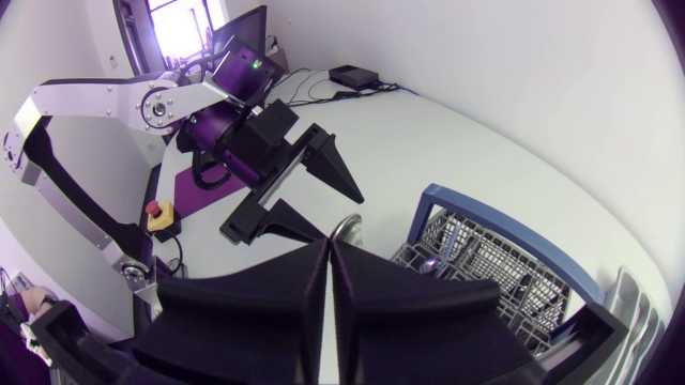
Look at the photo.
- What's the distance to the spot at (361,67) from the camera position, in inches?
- From where the picture was taken, the spot at (361,67) is about 40.6 in away.
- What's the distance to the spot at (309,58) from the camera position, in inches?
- From where the picture was taken, the spot at (309,58) is about 61.3 in away.
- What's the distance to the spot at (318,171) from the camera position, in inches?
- From where the picture was taken, the spot at (318,171) is about 10.8 in away.
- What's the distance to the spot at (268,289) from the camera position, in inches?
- From where the picture was taken, the spot at (268,289) is about 1.8 in away.
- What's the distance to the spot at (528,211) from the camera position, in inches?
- From where the picture was taken, the spot at (528,211) is about 15.1 in away.
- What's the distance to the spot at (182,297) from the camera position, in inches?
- From where the picture was taken, the spot at (182,297) is about 1.4 in away.
